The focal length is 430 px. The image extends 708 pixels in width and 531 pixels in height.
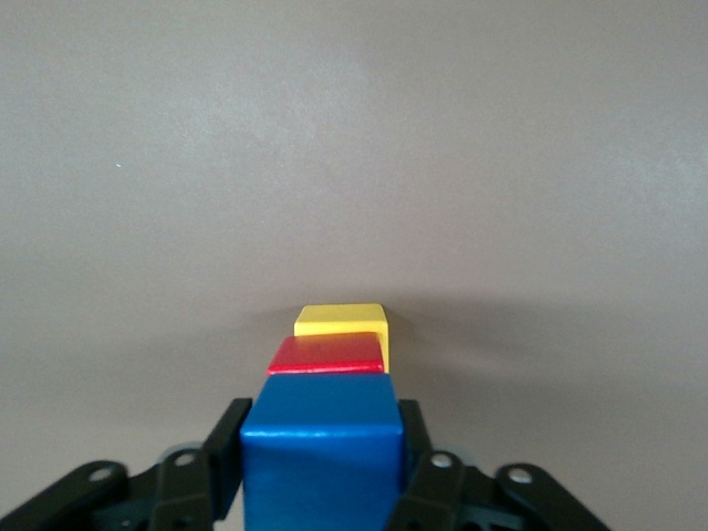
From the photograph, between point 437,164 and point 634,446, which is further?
point 634,446

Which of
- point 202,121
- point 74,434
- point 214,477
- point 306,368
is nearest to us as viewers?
point 214,477

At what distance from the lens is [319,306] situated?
0.27 m

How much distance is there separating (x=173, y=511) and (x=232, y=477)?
4.4 cm

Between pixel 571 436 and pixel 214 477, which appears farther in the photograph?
pixel 571 436

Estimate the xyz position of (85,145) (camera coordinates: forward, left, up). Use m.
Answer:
(0.261, 0.167, 0.075)

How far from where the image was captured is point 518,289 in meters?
0.27

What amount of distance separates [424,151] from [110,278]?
0.21 meters

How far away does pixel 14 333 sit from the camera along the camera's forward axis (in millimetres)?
275

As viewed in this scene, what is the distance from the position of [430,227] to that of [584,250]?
0.10m

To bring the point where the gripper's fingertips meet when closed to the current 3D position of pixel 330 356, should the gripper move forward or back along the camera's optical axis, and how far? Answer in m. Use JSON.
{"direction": "forward", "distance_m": 0.025}

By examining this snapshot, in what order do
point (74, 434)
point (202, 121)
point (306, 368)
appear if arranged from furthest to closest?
point (74, 434) > point (202, 121) > point (306, 368)

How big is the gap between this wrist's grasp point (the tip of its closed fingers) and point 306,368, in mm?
25

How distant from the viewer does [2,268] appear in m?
0.27

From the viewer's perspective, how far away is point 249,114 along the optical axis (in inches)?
10.23

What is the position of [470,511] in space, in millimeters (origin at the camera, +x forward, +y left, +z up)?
(104, -28, -60)

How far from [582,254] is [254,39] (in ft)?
0.80

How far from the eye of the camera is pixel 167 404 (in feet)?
0.92

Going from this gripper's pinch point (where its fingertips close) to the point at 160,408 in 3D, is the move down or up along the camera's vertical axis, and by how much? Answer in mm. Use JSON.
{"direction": "down", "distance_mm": 34}

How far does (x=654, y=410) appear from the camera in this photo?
0.932 ft

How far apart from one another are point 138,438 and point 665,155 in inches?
15.19

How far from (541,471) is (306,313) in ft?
0.53

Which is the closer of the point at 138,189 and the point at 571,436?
the point at 138,189

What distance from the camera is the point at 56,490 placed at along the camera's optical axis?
4.00 inches

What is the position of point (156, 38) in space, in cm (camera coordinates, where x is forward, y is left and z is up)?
(25.4, 12.0, 13.7)

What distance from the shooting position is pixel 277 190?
0.870ft

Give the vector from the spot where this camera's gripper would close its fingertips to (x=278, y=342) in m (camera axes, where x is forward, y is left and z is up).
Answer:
(0.113, 0.040, 0.011)
